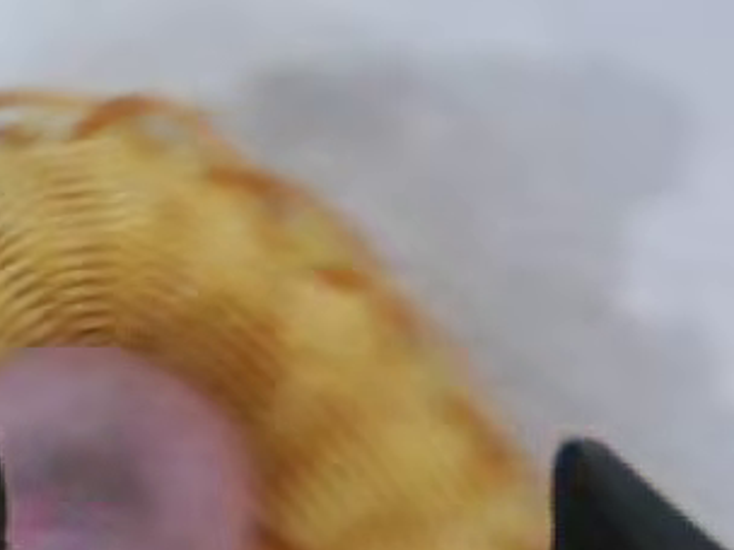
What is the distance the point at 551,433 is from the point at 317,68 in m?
0.099

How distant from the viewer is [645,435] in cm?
28.1

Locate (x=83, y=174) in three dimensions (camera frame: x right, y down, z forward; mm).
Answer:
(-67, -24, 287)

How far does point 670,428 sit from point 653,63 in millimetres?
81

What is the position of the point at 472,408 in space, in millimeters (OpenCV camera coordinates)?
(23, 30, 282)

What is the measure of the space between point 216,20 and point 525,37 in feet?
0.237

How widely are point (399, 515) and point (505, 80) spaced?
10.1 cm

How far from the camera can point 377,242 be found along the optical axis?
28.5 centimetres

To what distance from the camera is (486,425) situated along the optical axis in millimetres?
282

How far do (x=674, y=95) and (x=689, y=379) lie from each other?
63 mm

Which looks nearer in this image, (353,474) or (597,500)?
(597,500)

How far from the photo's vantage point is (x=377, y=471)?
0.919ft

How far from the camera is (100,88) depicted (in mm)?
291

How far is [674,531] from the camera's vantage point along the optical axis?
10.5 centimetres

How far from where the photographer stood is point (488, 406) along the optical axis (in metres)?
0.283

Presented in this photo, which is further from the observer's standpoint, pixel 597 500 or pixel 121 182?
pixel 121 182

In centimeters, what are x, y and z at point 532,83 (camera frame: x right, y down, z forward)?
(3.8, -4.4, 28.4)

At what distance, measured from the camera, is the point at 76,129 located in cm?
29.0

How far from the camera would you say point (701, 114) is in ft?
0.922

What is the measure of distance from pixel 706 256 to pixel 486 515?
0.075 metres
